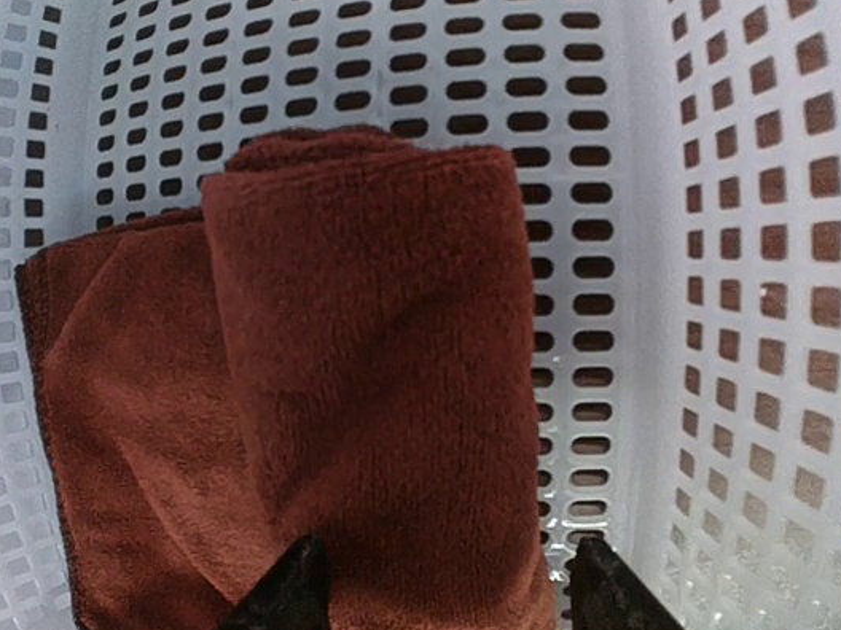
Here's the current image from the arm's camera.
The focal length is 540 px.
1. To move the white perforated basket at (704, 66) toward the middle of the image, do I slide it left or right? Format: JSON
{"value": "left"}
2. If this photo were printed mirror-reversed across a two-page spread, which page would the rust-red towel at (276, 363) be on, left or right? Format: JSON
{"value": "right"}
